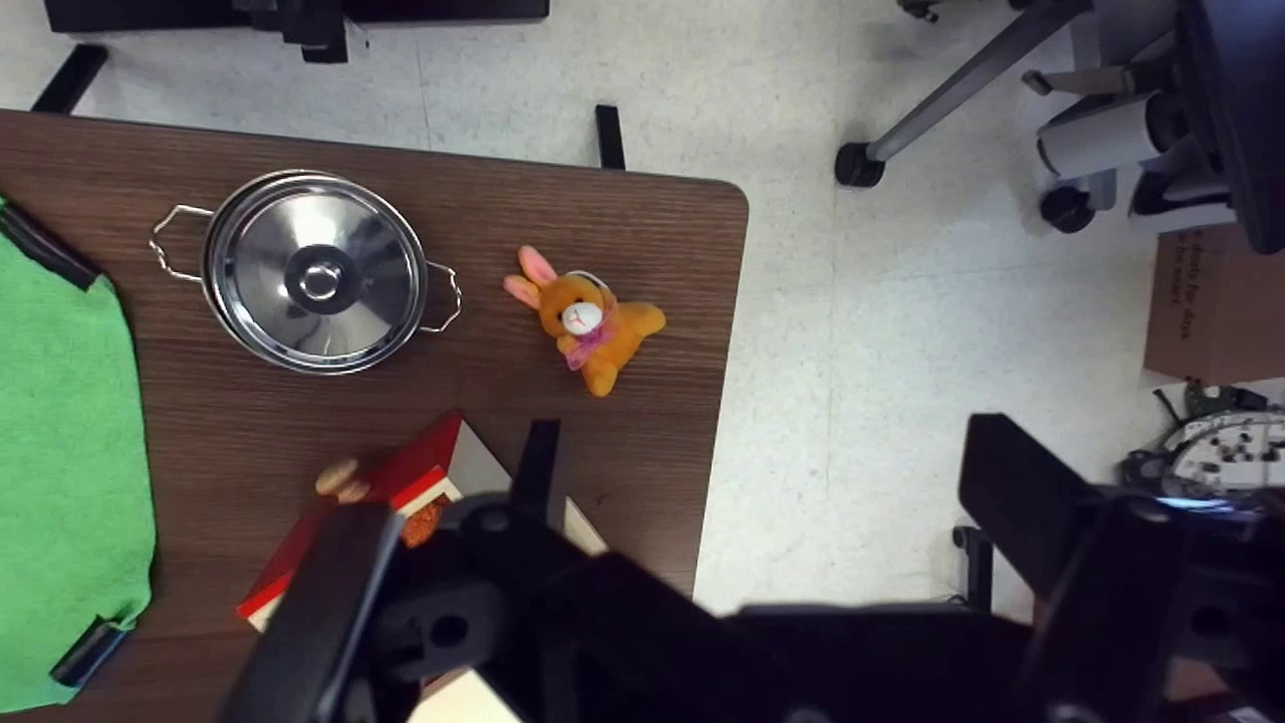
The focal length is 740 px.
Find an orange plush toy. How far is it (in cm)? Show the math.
Location: (599, 327)
Endpoints: (519, 263), (631, 356)
Span in pixels = sqrt((631 - 519)^2 + (356 - 263)^2) = 146 px
Actual span: about 8.1 cm
Depth = focal length * actual span / span in pixels = 740 * 8.1 / 146 = 41.1 cm
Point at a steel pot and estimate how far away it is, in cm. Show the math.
Location: (314, 264)
Endpoints: (238, 340), (379, 195)
Span in pixels = sqrt((379 - 238)^2 + (340 - 195)^2) = 202 px
Actual span: about 9.9 cm
Depth = focal length * actual span / span in pixels = 740 * 9.9 / 202 = 36.3 cm
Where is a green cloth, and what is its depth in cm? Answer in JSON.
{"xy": [77, 530], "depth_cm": 40.2}
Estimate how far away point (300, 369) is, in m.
0.370
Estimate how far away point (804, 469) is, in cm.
126.5
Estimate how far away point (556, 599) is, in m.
0.093
